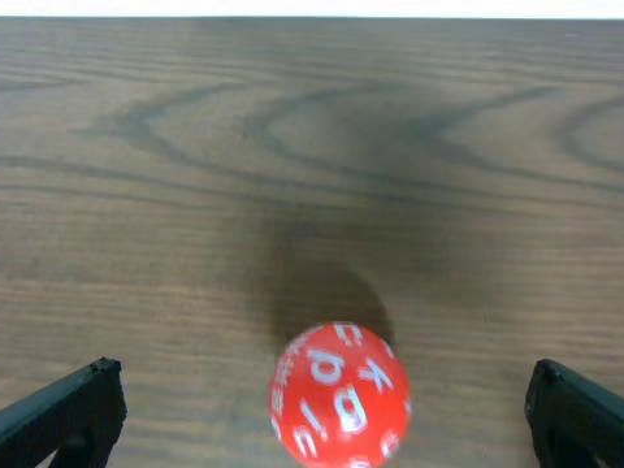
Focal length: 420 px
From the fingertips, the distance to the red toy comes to 2.9 inches.
